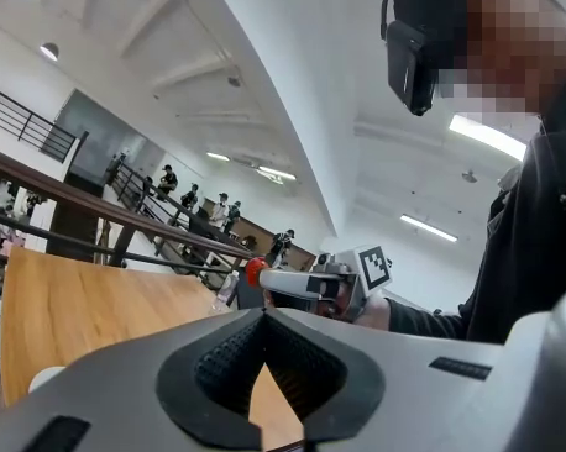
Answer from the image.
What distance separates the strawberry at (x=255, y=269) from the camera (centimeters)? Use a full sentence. From where the picture was taken, the strawberry at (x=255, y=269) is about 25.4 centimeters away.
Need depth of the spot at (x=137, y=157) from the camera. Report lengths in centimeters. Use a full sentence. The distance from the camera to the spot at (x=137, y=157) is 380.7 centimeters.
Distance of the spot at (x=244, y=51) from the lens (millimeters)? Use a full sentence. The spot at (x=244, y=51) sits 687 millimeters from the camera.
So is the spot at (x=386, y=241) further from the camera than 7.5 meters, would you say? No.
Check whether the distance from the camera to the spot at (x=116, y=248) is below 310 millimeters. No.
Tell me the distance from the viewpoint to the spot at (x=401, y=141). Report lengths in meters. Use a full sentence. From where the picture was taken, the spot at (x=401, y=141) is about 1.991 meters away.
